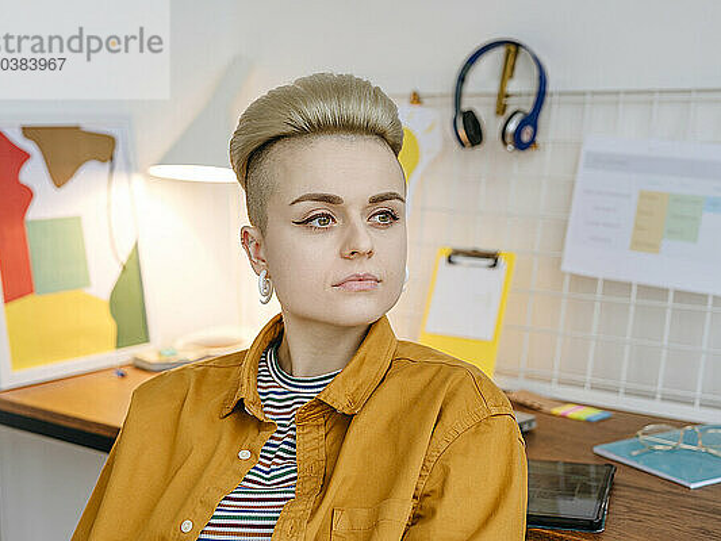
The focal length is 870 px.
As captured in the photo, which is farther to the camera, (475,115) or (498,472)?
(475,115)

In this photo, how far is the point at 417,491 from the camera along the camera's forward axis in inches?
39.1

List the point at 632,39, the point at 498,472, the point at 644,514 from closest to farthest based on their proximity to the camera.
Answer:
the point at 498,472 < the point at 644,514 < the point at 632,39

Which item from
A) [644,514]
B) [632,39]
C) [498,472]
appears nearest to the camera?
[498,472]

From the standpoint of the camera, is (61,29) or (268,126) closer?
(268,126)

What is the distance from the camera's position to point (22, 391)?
68.4 inches

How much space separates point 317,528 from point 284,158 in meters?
0.45

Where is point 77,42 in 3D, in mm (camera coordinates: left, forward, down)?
(600, 1864, -484)

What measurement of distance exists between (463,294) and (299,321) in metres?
0.68

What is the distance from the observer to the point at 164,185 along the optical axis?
81.5 inches

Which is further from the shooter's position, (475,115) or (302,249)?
(475,115)

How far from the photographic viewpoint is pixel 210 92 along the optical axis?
2.19 m

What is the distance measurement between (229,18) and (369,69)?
45cm

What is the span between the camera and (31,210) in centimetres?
177

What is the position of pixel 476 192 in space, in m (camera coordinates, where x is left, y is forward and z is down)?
(-0.25, 1.88, -0.17)

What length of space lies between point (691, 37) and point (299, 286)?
3.23 feet

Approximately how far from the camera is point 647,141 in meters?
1.67

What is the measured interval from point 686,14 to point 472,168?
0.52 m

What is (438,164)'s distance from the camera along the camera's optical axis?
1.92 meters

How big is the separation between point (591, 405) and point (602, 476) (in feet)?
1.63

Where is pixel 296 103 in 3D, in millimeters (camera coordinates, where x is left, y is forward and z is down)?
(79, 1093, -209)

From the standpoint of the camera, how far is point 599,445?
145 centimetres

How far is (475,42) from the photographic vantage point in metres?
1.86
